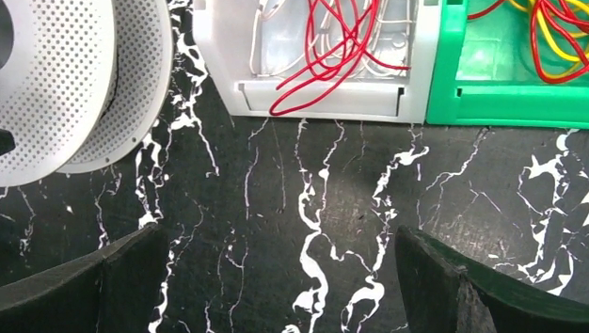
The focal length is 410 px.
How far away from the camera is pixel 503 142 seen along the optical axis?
0.254 metres

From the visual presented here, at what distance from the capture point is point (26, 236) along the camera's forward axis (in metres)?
0.357

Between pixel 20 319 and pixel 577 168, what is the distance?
28.4 cm

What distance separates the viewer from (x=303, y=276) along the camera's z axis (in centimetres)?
29.8

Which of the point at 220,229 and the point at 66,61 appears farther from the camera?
the point at 220,229

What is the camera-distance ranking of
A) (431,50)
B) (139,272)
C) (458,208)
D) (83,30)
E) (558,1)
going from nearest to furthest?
(139,272) < (431,50) < (558,1) < (83,30) < (458,208)

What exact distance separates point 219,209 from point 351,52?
15.0 cm

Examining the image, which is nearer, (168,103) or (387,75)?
(387,75)

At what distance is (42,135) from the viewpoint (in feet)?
0.847

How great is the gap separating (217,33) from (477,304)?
183 mm

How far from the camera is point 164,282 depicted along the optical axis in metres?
0.328

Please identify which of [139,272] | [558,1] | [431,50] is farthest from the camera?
[558,1]

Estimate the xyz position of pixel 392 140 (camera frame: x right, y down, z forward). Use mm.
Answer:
(65, -17, 271)

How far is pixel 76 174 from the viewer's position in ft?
1.100

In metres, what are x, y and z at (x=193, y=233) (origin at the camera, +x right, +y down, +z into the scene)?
(-0.078, 0.053, 0.316)

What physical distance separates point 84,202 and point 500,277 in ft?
1.086

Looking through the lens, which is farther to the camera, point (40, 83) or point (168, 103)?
point (168, 103)

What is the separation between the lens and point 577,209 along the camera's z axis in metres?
0.248

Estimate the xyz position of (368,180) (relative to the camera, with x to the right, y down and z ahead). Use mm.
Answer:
(51, 10, 278)

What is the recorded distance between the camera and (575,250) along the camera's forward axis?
0.251m

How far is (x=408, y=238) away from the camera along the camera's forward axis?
5.12 inches

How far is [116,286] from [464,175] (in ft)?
0.732

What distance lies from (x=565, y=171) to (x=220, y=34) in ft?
0.724
